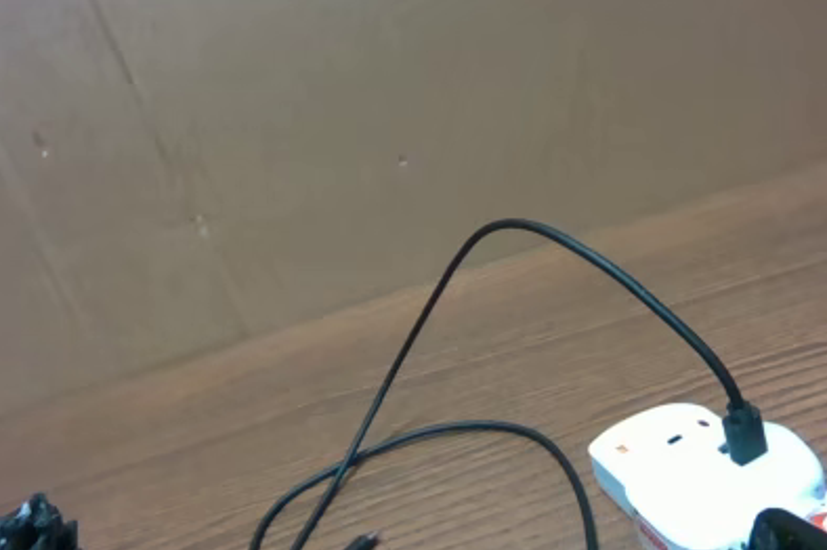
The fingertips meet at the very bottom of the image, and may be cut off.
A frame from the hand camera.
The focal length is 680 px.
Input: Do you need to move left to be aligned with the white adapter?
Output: No.
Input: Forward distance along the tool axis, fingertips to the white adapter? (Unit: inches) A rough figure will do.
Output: 5
